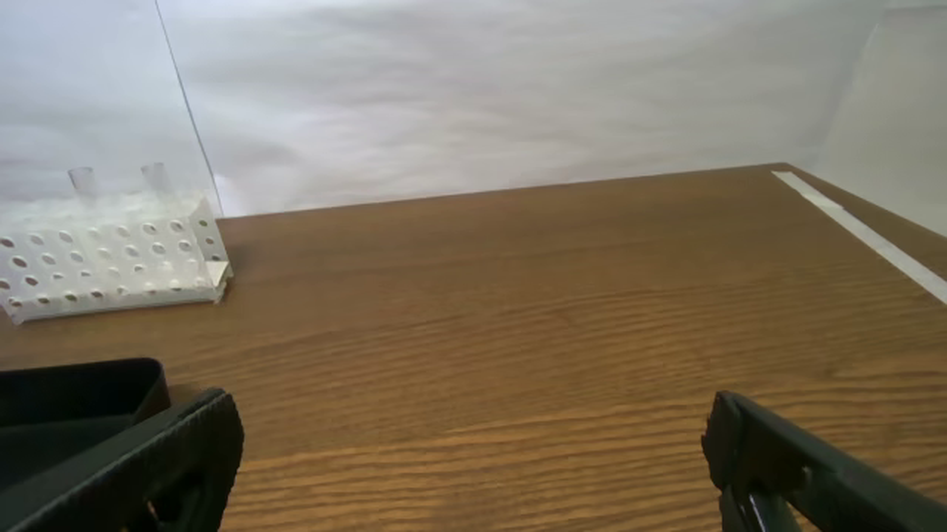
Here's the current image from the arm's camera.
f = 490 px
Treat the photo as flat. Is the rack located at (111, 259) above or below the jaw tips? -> above
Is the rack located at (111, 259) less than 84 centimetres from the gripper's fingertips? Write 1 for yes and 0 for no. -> 1
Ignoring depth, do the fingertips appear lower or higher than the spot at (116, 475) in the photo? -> higher
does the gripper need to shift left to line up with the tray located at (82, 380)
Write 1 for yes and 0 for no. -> 1
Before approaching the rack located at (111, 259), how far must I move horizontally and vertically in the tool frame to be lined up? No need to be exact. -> 32 centimetres to the left; 12 centimetres down
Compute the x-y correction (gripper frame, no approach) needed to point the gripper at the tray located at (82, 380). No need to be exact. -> 26 centimetres to the left; 14 centimetres down
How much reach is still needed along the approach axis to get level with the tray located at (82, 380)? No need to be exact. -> 16 centimetres
